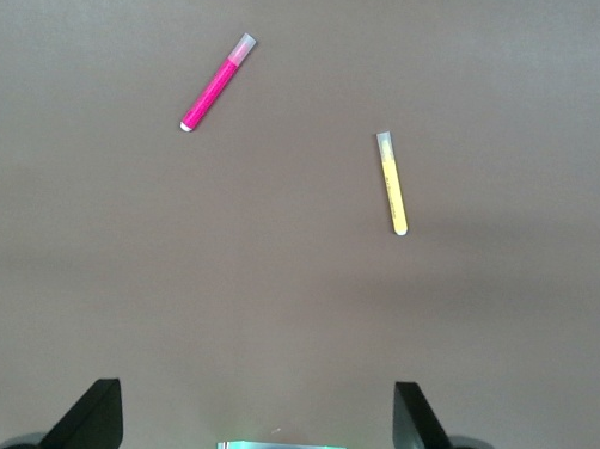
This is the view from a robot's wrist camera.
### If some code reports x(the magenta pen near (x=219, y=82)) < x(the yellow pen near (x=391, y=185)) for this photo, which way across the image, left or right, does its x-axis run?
Right

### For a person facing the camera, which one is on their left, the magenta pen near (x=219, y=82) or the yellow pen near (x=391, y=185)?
The yellow pen

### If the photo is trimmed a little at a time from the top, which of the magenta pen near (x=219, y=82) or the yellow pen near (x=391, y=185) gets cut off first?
The magenta pen

